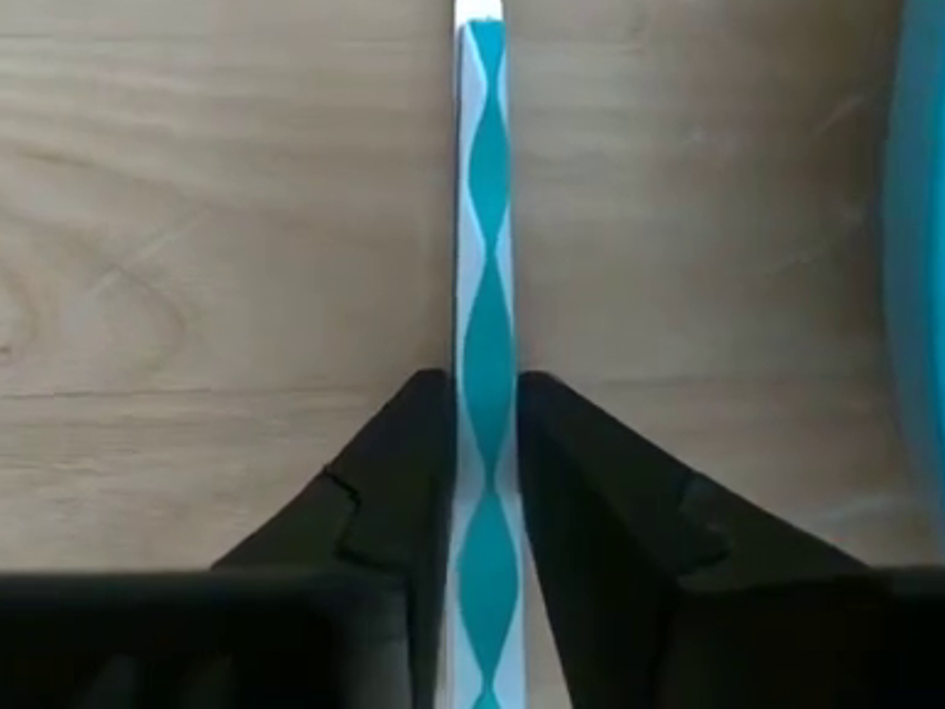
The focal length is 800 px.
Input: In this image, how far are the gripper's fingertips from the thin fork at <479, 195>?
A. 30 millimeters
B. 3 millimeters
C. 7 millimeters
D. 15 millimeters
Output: A. 30 millimeters
